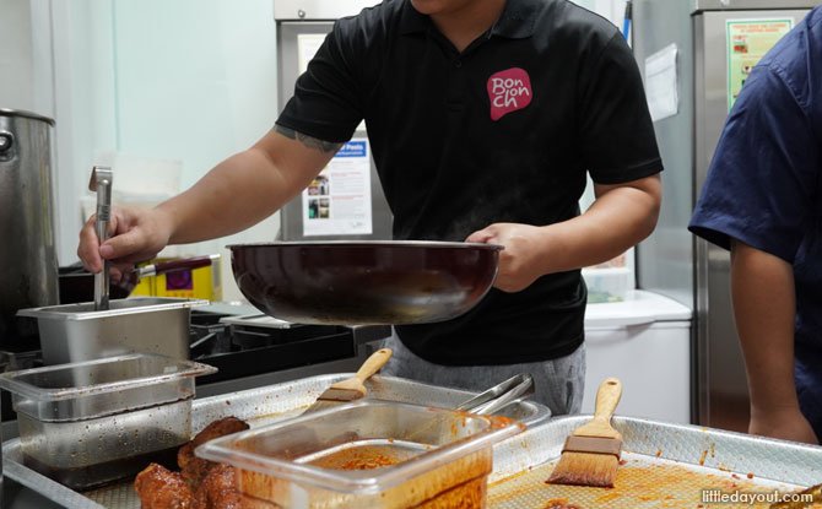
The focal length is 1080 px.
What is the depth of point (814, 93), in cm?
148.3
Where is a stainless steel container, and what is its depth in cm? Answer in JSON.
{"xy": [114, 329], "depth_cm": 126.7}
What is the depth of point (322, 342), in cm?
166.3
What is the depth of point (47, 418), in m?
1.183
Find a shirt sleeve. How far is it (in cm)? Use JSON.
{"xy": [616, 119], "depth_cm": 162.2}
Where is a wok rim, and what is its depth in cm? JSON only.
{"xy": [373, 243], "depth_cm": 105.4}
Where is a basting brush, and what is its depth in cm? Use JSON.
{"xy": [593, 445], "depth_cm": 127.3}
